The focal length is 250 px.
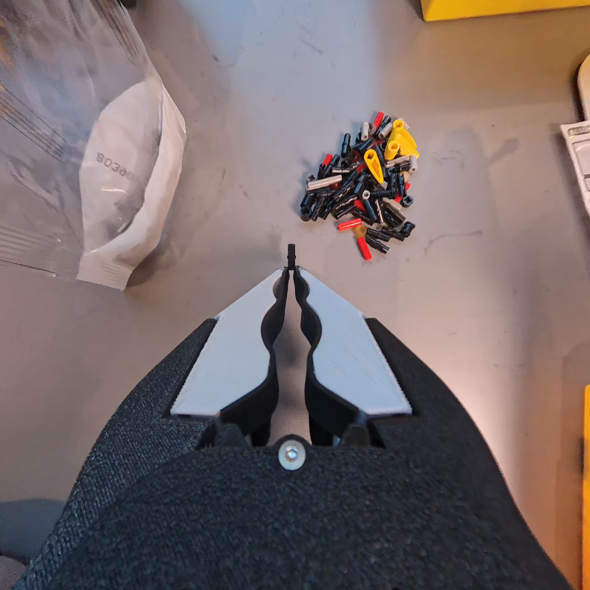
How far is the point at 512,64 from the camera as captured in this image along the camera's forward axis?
0.600ft

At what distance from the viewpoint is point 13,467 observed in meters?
0.155

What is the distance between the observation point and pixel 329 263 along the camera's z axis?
0.169 m

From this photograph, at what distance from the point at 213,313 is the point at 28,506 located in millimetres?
162

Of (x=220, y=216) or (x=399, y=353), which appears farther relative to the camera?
(x=220, y=216)

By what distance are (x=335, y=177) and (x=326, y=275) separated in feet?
0.215

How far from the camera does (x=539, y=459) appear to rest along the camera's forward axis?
0.151m

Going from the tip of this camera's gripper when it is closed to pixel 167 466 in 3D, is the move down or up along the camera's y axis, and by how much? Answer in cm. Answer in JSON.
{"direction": "down", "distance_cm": 4.9}

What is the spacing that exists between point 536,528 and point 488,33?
1.107ft

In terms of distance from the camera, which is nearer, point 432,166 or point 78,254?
point 78,254

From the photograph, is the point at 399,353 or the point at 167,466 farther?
the point at 399,353

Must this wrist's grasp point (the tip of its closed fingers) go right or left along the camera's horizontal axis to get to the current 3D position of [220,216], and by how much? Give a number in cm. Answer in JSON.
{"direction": "left", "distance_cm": 5.2}

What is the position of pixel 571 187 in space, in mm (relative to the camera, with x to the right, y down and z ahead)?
(191, -74, 171)

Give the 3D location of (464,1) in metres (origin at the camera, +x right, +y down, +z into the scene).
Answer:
(0.120, -0.208, 0.175)

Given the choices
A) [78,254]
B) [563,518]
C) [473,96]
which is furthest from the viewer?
[473,96]

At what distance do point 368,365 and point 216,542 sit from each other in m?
0.054

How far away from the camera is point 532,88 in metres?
0.181

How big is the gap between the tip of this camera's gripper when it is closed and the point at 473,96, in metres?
0.187

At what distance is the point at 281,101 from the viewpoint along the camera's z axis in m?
0.184

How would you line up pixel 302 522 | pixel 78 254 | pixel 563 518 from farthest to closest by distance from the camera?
pixel 563 518 → pixel 78 254 → pixel 302 522

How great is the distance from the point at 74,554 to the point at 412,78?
0.277 m

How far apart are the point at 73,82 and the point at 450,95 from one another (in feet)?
0.752

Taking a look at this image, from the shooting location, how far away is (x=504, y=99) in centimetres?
18.0

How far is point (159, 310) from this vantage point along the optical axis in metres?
0.167

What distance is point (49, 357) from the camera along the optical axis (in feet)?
0.538

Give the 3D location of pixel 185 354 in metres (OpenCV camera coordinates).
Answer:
(-0.035, 0.019, 0.080)

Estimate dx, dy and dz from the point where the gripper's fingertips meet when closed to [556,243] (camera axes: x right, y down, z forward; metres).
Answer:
(0.176, -0.021, 0.014)
